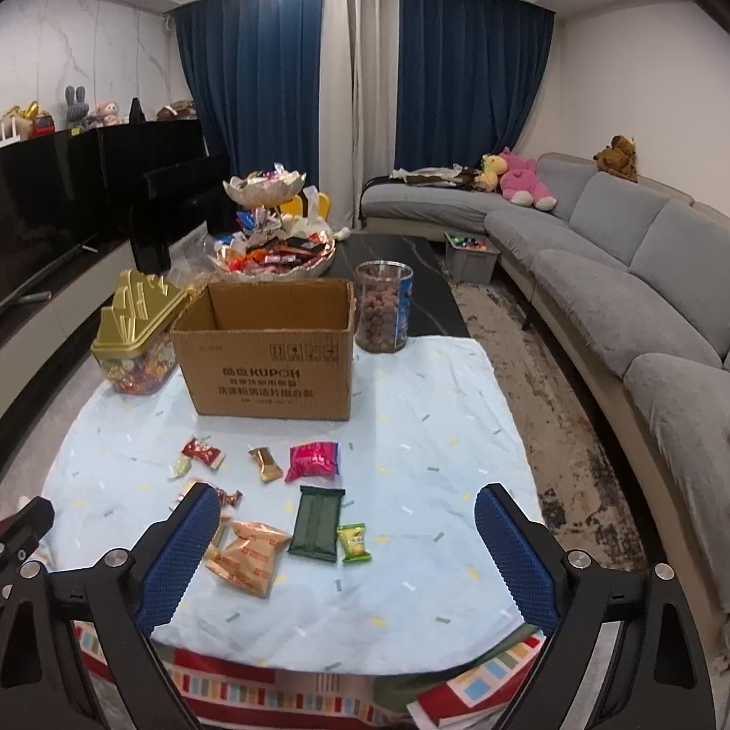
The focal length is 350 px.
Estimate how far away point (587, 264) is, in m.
1.024
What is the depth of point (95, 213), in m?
1.417
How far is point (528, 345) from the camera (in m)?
1.357
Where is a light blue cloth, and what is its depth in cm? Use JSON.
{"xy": [428, 406], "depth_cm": 51.4}
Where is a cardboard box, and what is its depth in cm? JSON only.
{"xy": [259, 348], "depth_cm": 40.9}
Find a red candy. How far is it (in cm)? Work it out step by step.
Pixel: (319, 457)
Edge pixels: (290, 463), (338, 457)
Apparent size = sqrt((338 - 290)^2 + (463 - 457)^2) = 48 px
Actual size ≈ 5.8 cm
Depth = focal length * actual size / apparent size = 350 * 5.8 / 48 = 42.3 cm
